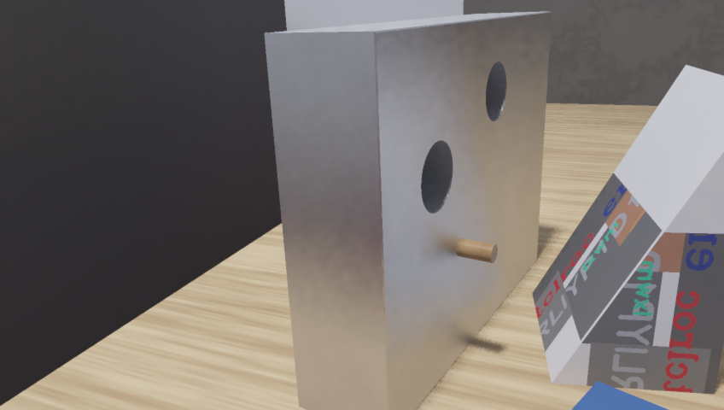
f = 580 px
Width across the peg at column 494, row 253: 0.8 centimetres
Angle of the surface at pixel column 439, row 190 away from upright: 39 degrees
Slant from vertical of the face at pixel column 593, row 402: 90 degrees
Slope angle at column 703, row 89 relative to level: 63 degrees
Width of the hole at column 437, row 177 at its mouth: 2.8 centimetres
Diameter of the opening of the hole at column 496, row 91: 2.6 centimetres
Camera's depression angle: 19 degrees
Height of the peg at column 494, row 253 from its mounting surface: 1.5 centimetres
